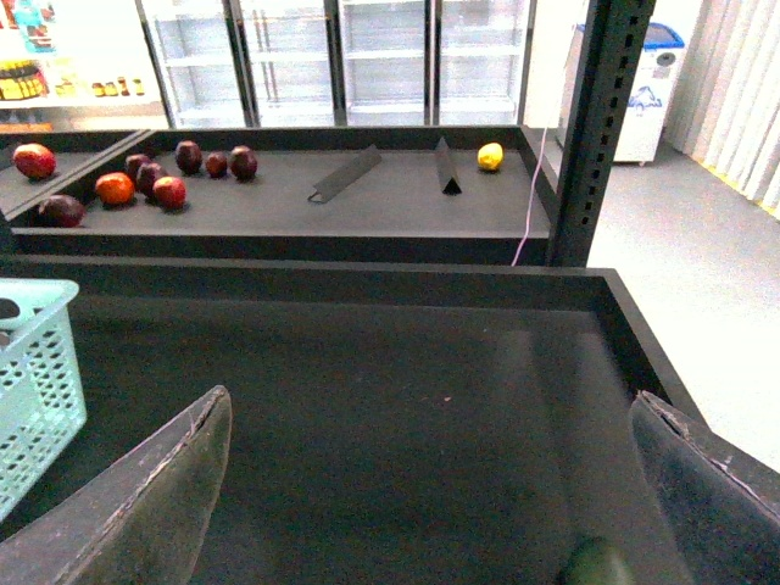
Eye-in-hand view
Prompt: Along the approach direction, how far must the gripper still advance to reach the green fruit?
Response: 172 millimeters

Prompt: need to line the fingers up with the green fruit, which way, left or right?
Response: right

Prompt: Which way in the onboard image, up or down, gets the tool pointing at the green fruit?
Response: down

